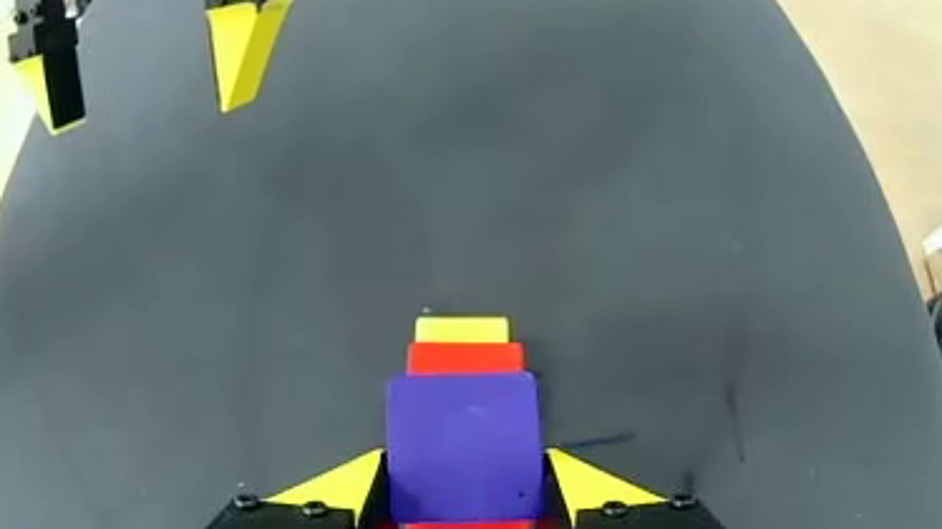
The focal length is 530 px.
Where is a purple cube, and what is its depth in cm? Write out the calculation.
Position in the image: (459, 432)
Endpoints: (386, 450), (542, 446)
Size in the image = sqrt((542 - 386)^2 + (450 - 446)^2) = 156 px
Actual size: about 3.2 cm
Depth = focal length * actual size / size in the image = 530 * 3.2 / 156 = 10.9 cm
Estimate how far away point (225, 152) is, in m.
0.31
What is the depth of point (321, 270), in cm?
27.5
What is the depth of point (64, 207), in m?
0.29
